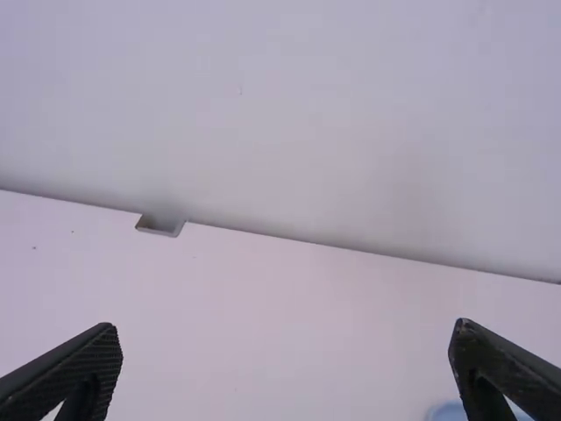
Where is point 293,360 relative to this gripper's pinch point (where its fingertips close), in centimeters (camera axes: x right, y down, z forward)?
(1.2, 12.2, 27.4)

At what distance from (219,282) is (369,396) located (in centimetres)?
21.2

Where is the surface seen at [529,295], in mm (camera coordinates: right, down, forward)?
(324, 106, 445)

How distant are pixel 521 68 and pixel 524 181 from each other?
13.4 centimetres

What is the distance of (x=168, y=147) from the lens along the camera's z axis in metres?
0.447

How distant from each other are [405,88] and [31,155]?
51.7 cm

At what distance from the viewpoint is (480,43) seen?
30.9 centimetres

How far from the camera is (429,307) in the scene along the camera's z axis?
16.73 inches

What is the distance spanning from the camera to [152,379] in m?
0.346

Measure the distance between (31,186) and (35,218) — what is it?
87mm

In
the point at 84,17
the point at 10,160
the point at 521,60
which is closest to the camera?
the point at 521,60

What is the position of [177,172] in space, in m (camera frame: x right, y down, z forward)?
(-0.143, -0.058, 0.471)

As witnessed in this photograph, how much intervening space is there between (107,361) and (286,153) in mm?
355

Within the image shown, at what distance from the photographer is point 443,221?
1.465 ft

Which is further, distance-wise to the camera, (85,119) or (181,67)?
(85,119)

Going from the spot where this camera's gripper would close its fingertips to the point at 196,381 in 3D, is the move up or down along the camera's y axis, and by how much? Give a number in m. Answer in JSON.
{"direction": "down", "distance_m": 0.135}

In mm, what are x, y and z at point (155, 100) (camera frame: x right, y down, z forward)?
(-149, -135, 405)

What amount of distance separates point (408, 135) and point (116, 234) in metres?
0.400

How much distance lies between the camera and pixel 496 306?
431mm

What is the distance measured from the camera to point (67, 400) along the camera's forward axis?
0.081 m

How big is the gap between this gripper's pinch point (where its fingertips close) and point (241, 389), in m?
0.290

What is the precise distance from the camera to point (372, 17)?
1.020 ft

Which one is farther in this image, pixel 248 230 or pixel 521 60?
pixel 248 230

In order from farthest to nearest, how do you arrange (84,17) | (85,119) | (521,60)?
(85,119) → (84,17) → (521,60)

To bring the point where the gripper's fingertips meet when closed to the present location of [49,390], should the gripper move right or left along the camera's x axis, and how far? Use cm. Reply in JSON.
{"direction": "left", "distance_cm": 4.7}

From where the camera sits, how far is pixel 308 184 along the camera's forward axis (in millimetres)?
446

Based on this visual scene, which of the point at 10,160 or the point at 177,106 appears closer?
the point at 177,106
